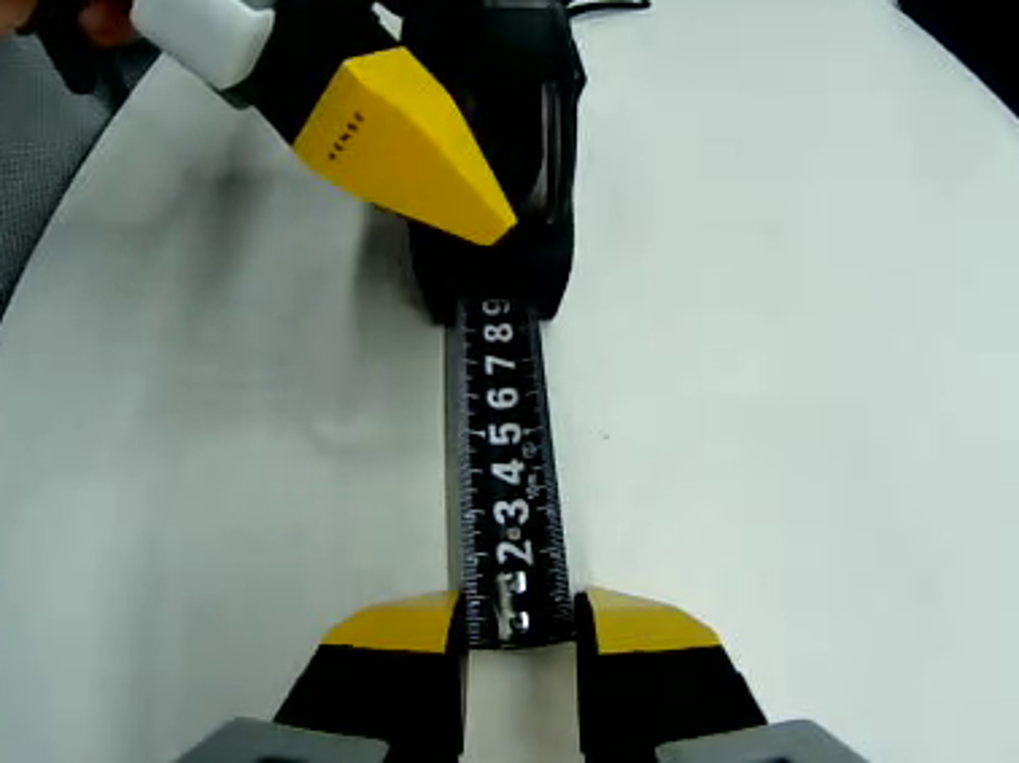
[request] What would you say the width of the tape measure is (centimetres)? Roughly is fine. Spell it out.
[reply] two centimetres
